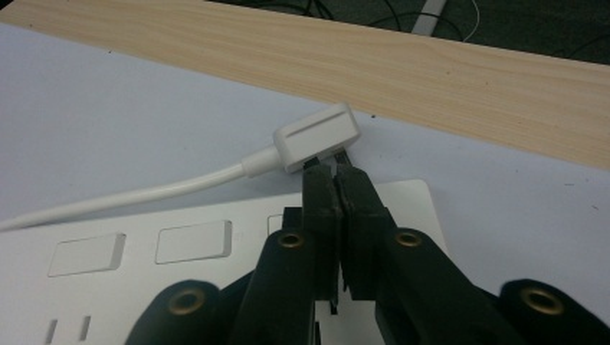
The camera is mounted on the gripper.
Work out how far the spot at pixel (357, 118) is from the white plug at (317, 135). 5.1 centimeters
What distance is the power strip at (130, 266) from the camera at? 11.7 centimeters
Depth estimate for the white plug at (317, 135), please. 12.7 centimeters
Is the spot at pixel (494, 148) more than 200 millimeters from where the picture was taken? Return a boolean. false
